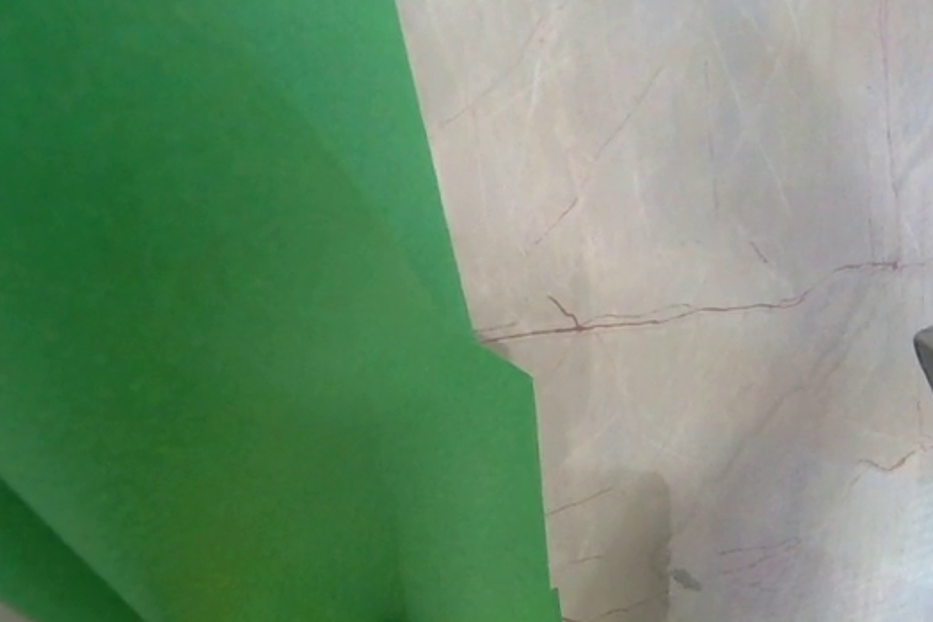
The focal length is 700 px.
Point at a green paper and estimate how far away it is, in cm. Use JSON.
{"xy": [114, 260], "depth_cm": 6.5}
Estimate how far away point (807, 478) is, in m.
0.149
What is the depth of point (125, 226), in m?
0.065
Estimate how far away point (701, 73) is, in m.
0.104
